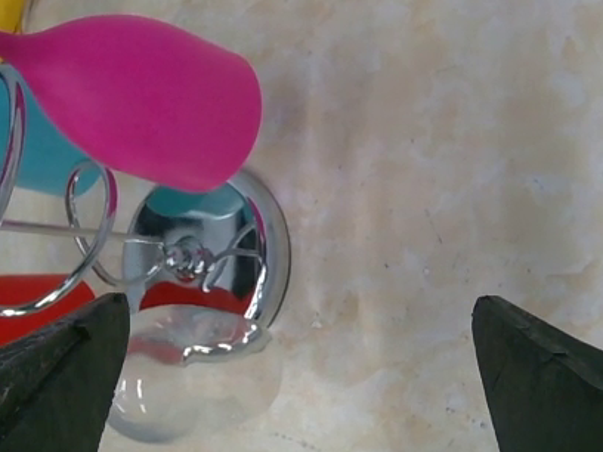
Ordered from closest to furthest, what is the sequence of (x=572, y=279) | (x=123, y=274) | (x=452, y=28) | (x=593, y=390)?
(x=593, y=390) → (x=572, y=279) → (x=452, y=28) → (x=123, y=274)

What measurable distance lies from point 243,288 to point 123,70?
0.619 feet

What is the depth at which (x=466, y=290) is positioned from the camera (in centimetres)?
34.1

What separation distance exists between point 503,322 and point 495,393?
18 mm

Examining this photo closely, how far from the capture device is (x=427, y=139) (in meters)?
0.364

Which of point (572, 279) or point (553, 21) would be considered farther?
point (553, 21)

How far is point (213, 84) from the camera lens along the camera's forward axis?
0.283 m

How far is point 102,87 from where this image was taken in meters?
0.248

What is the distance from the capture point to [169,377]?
28.1 cm

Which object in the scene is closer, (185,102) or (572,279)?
(185,102)

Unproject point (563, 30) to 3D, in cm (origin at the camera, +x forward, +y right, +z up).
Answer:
(32.9, 15.2, 11.3)

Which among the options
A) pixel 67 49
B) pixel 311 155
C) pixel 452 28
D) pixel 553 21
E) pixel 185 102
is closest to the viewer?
pixel 67 49

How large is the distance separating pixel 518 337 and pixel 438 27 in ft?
0.975

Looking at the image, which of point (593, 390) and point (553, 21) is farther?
point (553, 21)

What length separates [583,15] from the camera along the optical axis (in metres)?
0.325

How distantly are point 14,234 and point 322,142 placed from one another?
34.7 cm

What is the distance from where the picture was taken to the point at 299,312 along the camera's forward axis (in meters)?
0.397

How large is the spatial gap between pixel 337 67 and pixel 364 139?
0.059m

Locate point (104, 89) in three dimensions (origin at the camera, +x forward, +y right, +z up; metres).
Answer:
(0.249, -0.084, 0.058)

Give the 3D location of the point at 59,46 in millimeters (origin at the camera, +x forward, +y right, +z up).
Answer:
(243, -101, 75)

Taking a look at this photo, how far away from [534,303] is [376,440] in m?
0.129

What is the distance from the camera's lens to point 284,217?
41.2 cm

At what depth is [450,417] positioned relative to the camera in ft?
1.105
